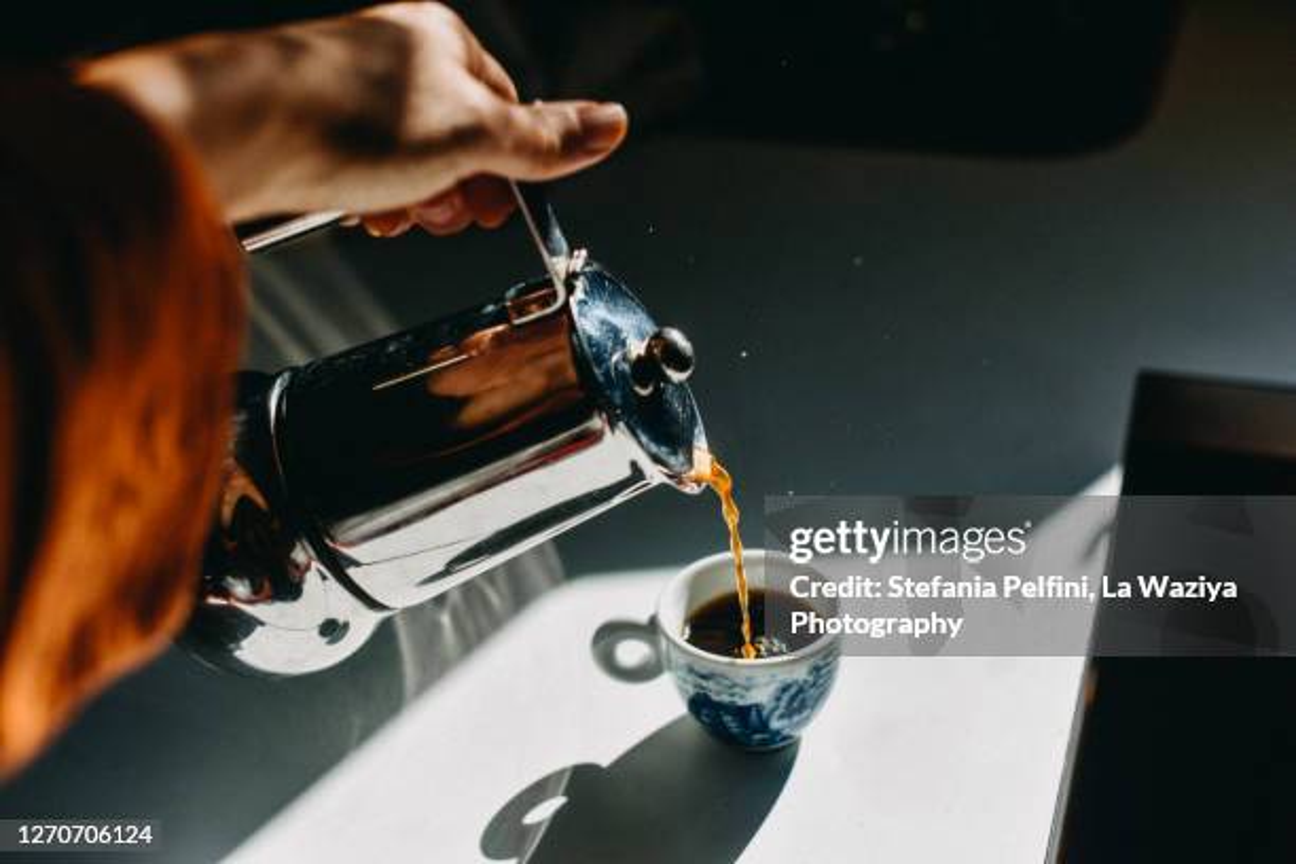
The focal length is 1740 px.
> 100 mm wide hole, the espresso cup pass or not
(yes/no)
yes
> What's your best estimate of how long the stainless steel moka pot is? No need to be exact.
about 180 mm
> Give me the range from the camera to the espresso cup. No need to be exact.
about 570 mm
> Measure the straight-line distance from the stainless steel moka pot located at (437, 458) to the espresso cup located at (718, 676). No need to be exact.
about 120 mm
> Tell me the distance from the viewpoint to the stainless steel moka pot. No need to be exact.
about 531 mm
